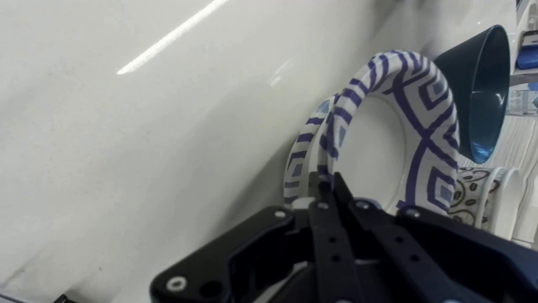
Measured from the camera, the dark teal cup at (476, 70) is 337 mm away.
